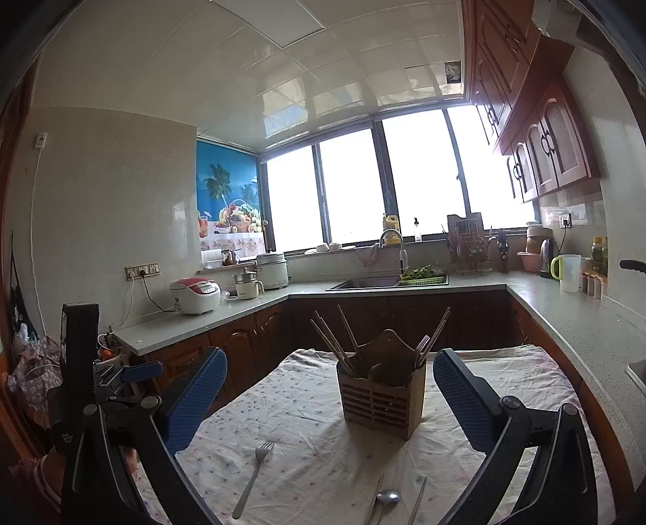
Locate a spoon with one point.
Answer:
(385, 497)

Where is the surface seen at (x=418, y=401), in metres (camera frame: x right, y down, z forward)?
(0.157, 0.216, 0.374)

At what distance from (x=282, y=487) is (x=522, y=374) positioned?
0.562 m

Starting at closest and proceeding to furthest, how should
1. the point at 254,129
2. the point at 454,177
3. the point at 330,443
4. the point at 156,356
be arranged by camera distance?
the point at 330,443
the point at 156,356
the point at 454,177
the point at 254,129

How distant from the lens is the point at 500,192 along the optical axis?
5.302 ft

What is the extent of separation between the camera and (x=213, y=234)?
6.556ft

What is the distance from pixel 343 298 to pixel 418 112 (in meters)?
1.786

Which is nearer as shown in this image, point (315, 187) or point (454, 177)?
point (454, 177)

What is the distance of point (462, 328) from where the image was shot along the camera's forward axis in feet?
4.138

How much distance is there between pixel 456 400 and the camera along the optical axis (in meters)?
0.081

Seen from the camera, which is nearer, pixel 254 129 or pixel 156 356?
pixel 156 356

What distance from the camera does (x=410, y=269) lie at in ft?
5.998

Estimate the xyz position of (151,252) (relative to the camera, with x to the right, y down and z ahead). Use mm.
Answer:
(-1184, -165, 1351)

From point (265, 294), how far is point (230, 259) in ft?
1.523

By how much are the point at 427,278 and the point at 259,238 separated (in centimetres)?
178.0

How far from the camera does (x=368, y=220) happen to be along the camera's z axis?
220.5cm

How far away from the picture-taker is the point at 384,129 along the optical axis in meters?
1.990

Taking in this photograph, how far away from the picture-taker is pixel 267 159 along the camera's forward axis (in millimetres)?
2541
